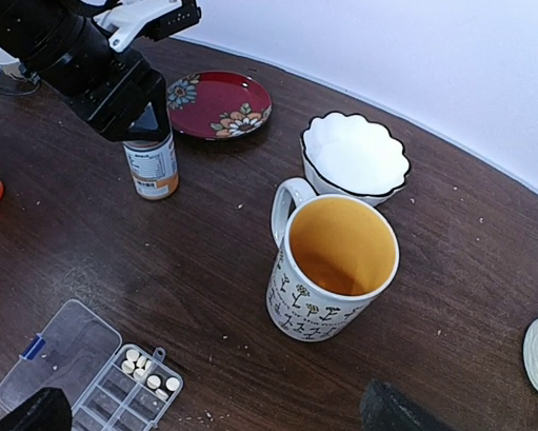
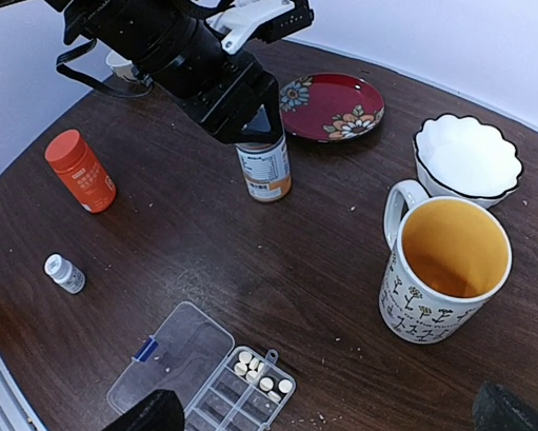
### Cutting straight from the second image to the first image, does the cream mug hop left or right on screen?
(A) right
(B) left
(B) left

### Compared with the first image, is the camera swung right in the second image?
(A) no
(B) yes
(A) no

